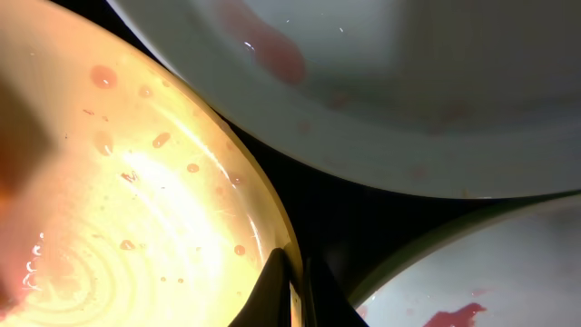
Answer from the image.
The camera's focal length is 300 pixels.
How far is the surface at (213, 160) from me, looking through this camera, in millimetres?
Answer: 85mm
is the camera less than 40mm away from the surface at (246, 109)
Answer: no
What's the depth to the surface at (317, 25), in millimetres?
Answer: 70mm
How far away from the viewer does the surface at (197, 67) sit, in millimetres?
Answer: 69mm
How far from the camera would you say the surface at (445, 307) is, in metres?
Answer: 0.097m
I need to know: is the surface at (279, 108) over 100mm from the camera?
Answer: no
